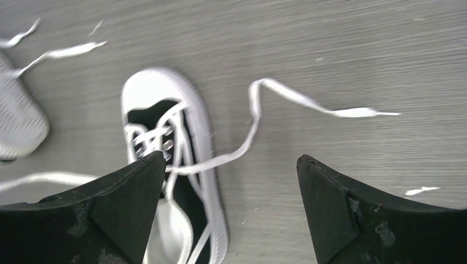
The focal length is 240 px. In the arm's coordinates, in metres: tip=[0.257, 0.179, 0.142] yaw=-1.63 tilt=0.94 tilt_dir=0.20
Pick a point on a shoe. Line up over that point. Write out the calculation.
Shoe: at (25, 126)
Where the gripper would land: (269, 149)
Error right in the picture ≈ -0.338 m
Error up in the picture ≈ 0.026 m
Picture right, in the arm's axes = (cos(yaw), sin(yaw)) = (cos(-1.63), sin(-1.63)) = (-0.059, -0.998)
Picture up, in the arm's axes = (-sin(yaw), cos(yaw)) = (0.998, -0.059)
Move = error right × picture right + error up × picture up = -0.338 × (-0.059, -0.998) + 0.026 × (0.998, -0.059) = (0.046, 0.336) m
Goal = tip + move = (0.257, 0.179) + (0.046, 0.336) = (0.303, 0.515) m
Length of the move = √(0.046² + 0.336²) = 0.339 m
Already lined up (within 0.02 m)? 0.339 ≥ 0.02, so no
